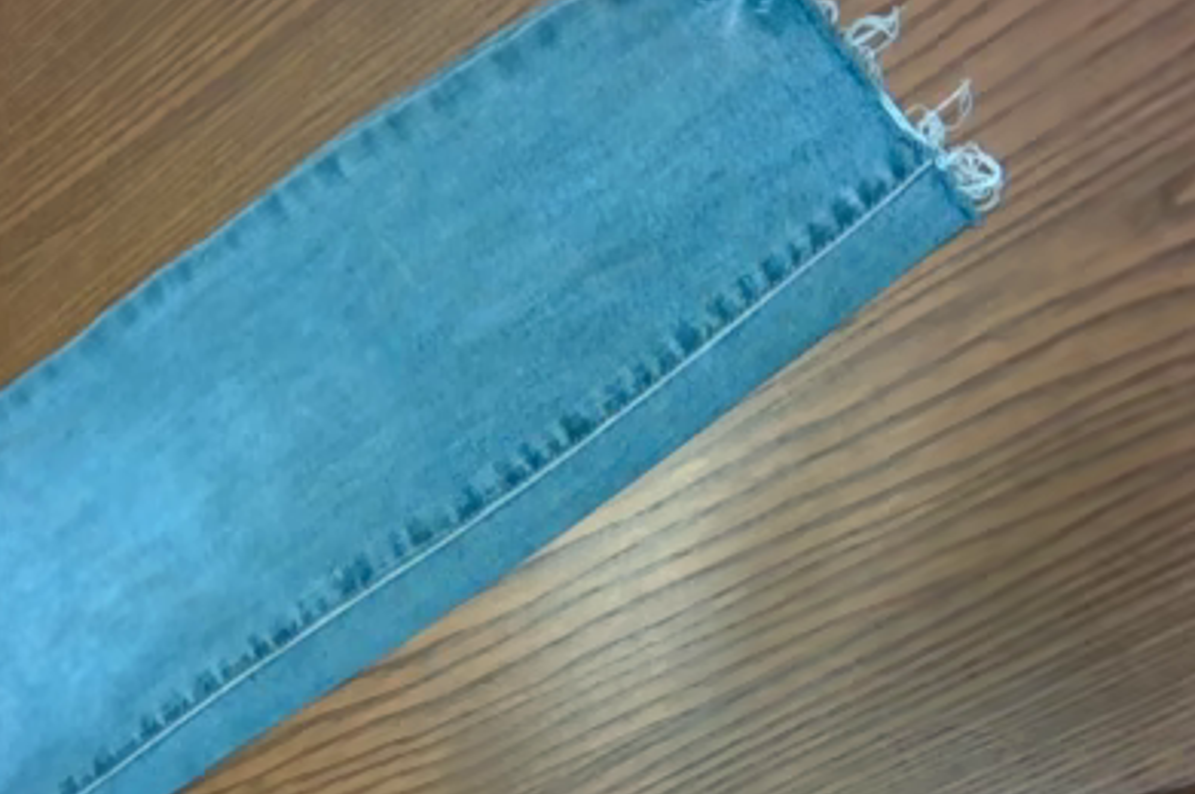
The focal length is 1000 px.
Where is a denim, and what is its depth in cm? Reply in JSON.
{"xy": [530, 276], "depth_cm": 33.4}
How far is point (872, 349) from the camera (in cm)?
30.1
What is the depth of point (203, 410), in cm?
37.6
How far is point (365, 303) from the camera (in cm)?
35.2
